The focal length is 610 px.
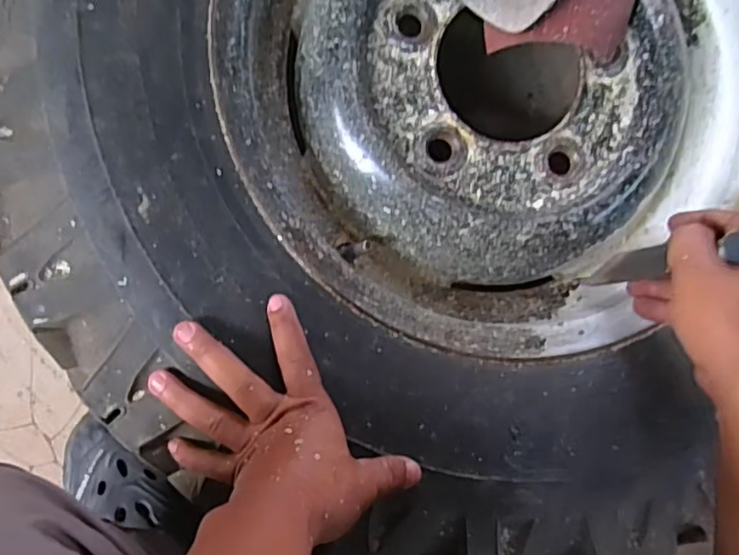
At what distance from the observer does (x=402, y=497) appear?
392 mm

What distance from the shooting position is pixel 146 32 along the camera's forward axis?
397 mm

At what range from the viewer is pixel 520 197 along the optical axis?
0.491 m

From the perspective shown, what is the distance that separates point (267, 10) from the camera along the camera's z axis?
482 mm

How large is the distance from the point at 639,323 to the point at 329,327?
23.5cm

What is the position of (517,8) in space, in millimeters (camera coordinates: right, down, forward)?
(106, -193, 478)

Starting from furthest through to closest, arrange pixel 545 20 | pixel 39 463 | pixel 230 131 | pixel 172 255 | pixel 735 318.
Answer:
pixel 39 463
pixel 545 20
pixel 230 131
pixel 172 255
pixel 735 318

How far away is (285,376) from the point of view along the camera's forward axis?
371 mm

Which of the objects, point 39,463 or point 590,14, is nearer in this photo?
point 590,14

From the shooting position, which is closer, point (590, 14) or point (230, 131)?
point (230, 131)

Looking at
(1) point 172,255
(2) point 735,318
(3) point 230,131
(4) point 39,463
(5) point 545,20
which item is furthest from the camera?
(4) point 39,463

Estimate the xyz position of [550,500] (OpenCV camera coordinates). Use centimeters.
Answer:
(12.3, 15.4, 41.2)

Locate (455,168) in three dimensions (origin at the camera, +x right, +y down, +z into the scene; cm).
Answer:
(6.4, -8.1, 48.3)

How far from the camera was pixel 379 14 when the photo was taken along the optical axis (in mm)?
483

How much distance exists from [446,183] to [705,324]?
8.10 inches

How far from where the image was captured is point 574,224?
18.85 inches

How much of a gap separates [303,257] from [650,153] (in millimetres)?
280

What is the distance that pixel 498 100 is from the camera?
2.232 ft

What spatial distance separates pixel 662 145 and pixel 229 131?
13.06 inches

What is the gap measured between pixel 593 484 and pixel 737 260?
6.70 inches

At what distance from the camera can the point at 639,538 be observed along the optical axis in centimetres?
43.3

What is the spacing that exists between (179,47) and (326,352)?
22.3 centimetres

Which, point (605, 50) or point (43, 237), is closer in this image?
point (43, 237)
